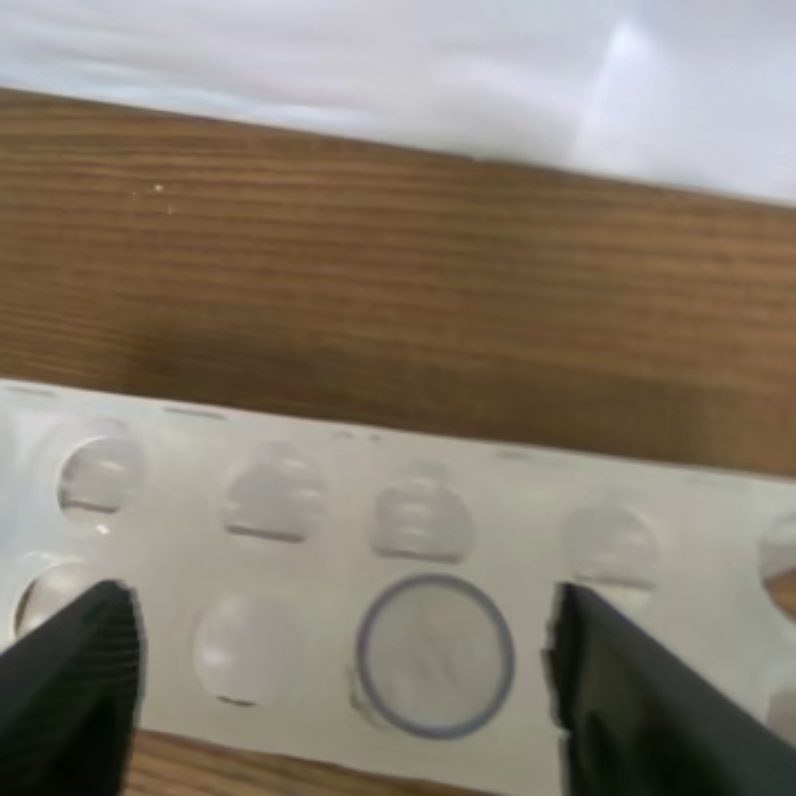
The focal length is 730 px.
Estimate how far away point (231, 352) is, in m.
0.244
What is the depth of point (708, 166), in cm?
25.1
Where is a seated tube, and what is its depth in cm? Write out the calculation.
Pixel: (436, 660)
Opposite edges: (434, 575), (434, 737)
Span in pixels = 737 - 575 = 162 px
Physical span ≈ 2.5 cm
Distance from the camera = focal length · physical span / span in pixels = 730 · 2.5 / 162 = 11.3 cm
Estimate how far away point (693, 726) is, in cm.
6.3
